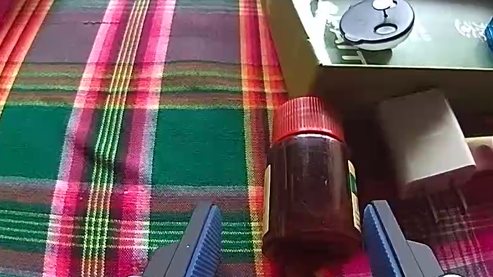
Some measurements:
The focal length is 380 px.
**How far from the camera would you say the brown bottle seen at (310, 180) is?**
11.6 centimeters.

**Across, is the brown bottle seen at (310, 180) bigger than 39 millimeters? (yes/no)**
No.

